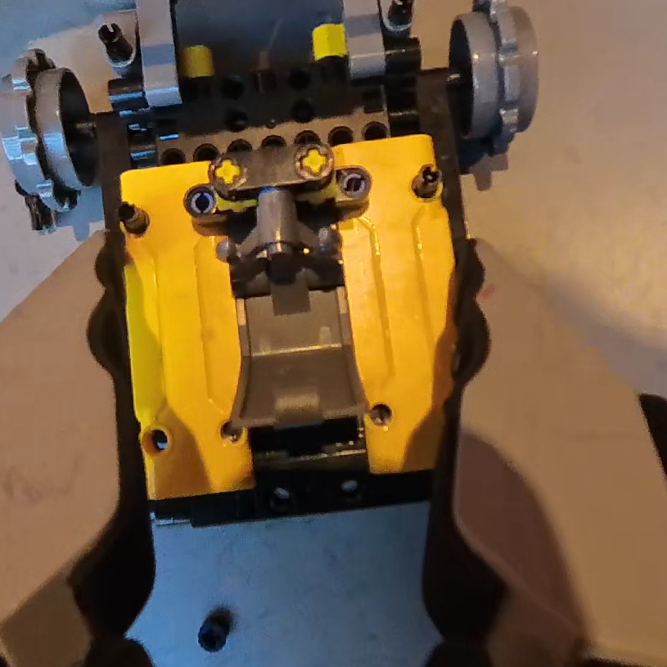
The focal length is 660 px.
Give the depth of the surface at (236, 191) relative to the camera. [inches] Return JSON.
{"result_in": 5.1}
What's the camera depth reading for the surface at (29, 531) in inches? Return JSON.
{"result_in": 2.8}
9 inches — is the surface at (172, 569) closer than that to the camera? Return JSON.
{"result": true}
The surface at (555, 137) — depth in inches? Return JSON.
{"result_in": 7.4}
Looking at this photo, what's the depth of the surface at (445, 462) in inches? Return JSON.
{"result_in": 3.2}
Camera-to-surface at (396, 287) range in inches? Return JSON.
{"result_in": 5.5}
